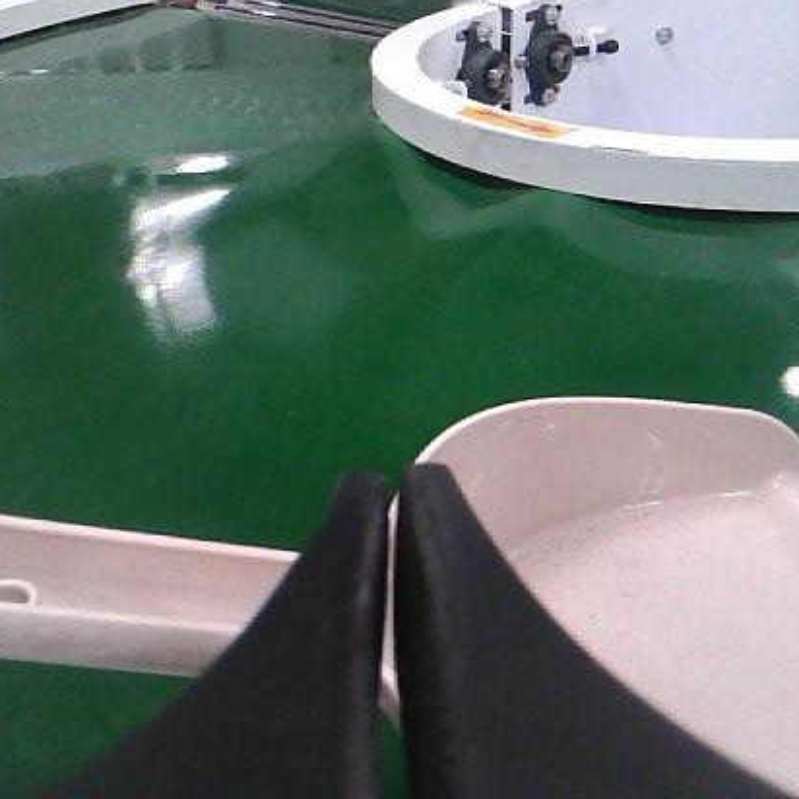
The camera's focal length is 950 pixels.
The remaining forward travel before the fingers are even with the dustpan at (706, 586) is 14 centimeters.
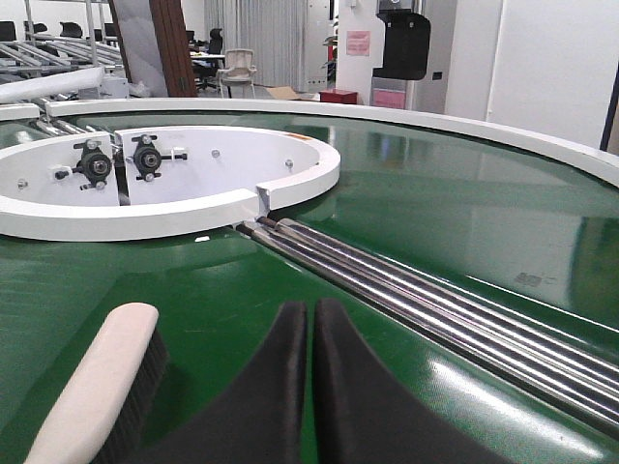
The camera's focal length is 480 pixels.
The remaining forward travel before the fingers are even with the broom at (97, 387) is 12 centimeters.
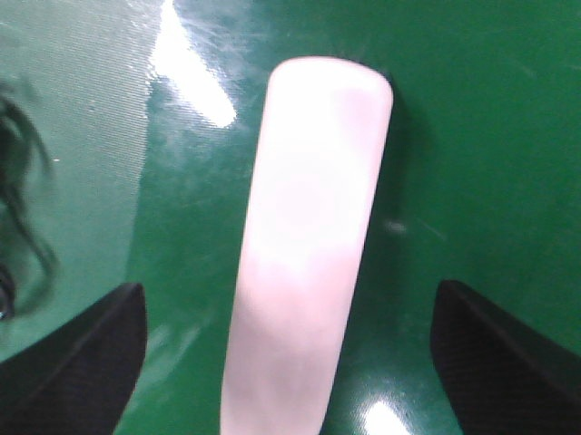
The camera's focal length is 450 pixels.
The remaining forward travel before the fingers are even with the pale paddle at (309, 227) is 3 centimeters.
